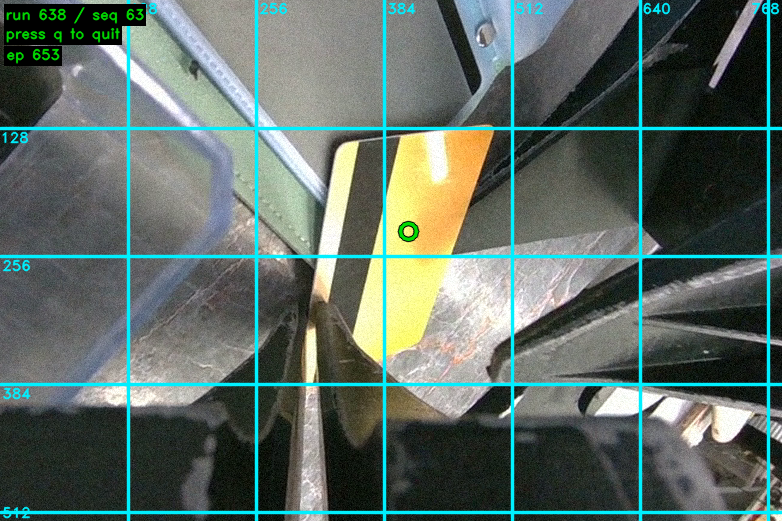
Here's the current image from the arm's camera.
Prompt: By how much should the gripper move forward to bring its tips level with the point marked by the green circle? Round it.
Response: Along where the gripper points, the separation between its tips and the point marked by the green circle is 2 cm.

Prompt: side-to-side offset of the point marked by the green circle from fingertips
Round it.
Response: The side offset from the fingertips to the point marked by the green circle works out to 3 cm right.

